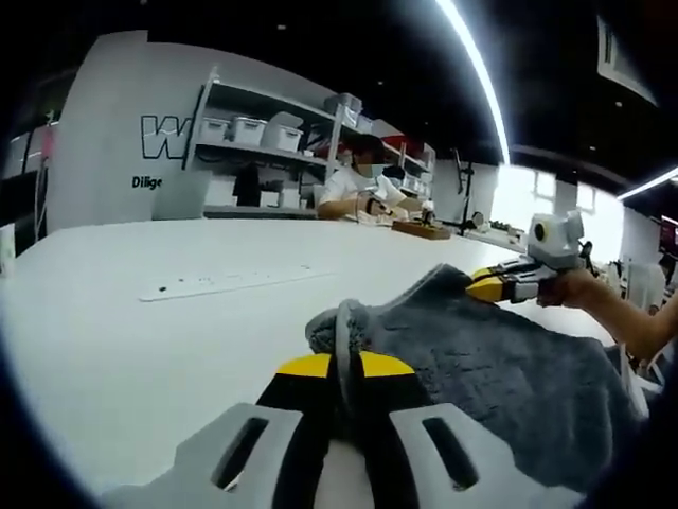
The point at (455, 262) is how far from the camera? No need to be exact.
60 cm
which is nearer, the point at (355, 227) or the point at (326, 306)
the point at (326, 306)
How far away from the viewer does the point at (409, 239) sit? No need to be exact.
94 cm
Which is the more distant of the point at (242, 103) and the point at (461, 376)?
the point at (242, 103)
